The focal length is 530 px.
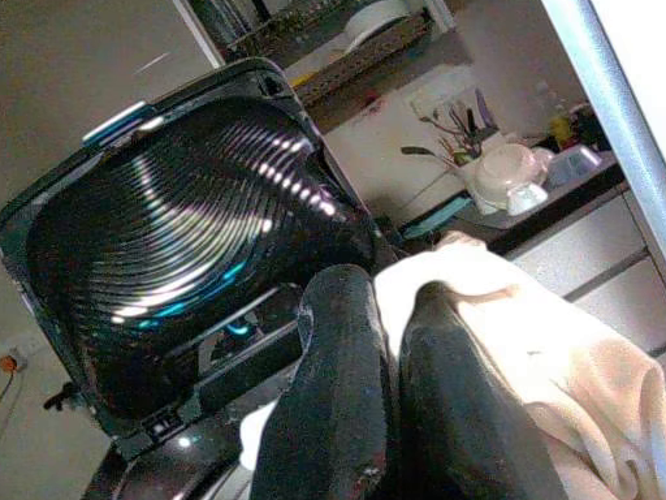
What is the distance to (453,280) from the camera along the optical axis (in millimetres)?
90

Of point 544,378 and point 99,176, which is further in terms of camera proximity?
point 99,176

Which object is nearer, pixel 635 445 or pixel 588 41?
pixel 635 445

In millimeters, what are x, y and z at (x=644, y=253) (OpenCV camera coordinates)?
(604, 6, 1010)

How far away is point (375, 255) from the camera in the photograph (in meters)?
0.72

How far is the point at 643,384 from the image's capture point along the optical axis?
0.09 metres

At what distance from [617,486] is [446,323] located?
3.8 centimetres

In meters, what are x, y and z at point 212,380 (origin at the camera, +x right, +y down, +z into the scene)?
(-0.168, 0.183, 0.738)

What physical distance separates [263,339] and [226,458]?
0.572ft

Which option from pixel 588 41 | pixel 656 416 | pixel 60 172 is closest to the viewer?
pixel 656 416

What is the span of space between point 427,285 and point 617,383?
3.5cm

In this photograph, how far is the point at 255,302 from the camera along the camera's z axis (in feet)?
2.40

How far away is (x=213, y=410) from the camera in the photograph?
2.414ft

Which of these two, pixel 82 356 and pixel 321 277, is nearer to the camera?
pixel 321 277

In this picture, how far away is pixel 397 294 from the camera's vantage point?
8.6 cm

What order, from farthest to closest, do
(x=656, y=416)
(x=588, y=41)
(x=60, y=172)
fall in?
(x=60, y=172)
(x=588, y=41)
(x=656, y=416)

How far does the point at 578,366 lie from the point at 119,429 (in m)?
0.76

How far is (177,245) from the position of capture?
70.9 cm

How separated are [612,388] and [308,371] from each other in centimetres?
5.3

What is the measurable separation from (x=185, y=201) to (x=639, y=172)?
0.55 metres

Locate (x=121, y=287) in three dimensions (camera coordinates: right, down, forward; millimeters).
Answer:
(-282, 50, 706)

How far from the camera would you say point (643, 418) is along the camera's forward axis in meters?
0.08

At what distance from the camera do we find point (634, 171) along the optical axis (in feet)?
1.06
